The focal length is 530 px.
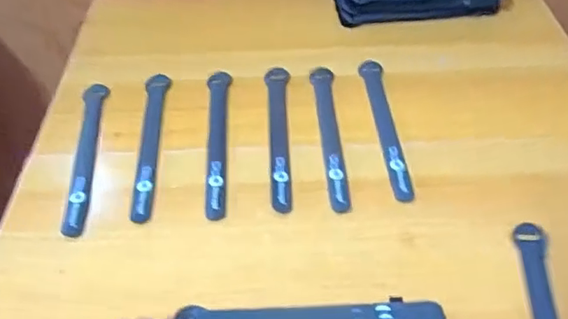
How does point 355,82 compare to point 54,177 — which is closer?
point 54,177

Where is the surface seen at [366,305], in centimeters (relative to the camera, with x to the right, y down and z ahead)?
(6.4, 11.3, 40.6)

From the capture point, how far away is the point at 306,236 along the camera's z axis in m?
0.45

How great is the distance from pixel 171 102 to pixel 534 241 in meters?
0.38

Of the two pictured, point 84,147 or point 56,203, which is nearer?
point 56,203

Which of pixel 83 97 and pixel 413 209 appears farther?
pixel 83 97

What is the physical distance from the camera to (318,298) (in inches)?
16.33

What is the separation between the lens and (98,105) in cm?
56.7

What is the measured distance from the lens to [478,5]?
65.0 centimetres

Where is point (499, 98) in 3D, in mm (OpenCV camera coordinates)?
(250, -71, 609)

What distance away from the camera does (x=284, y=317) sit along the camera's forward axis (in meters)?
0.41

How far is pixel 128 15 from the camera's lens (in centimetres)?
71.5

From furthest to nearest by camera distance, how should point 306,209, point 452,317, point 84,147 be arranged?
point 84,147
point 306,209
point 452,317

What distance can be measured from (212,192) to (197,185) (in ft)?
0.06

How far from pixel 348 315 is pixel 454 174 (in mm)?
188

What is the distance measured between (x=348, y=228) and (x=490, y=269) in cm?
11.9

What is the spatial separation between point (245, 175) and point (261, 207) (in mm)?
40

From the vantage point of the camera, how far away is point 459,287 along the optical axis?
1.365 feet

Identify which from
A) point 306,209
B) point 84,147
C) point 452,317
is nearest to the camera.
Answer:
point 452,317

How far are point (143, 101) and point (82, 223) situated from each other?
0.16 metres

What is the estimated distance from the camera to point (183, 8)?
2.537 ft

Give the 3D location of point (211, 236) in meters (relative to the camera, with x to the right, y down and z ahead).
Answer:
(-0.063, 0.067, 0.458)

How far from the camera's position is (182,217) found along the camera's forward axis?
1.542 feet
